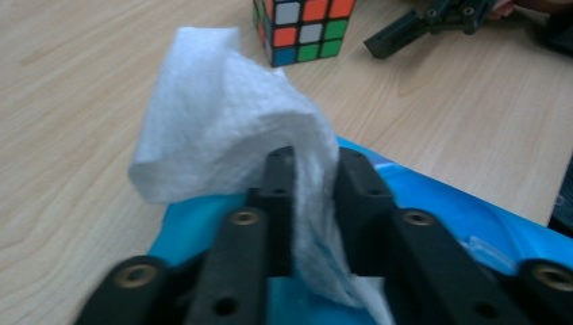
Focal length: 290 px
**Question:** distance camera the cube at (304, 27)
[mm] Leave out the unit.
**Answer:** 197

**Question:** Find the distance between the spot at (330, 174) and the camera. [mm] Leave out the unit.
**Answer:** 98

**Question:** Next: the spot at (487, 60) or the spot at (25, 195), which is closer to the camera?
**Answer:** spot at (25, 195)

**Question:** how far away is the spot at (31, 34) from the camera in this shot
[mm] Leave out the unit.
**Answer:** 216

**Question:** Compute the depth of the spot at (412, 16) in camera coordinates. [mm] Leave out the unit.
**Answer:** 208

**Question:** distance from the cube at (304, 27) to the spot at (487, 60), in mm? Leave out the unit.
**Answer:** 168

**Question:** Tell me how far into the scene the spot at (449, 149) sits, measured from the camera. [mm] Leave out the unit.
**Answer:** 207

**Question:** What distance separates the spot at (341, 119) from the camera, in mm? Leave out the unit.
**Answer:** 209

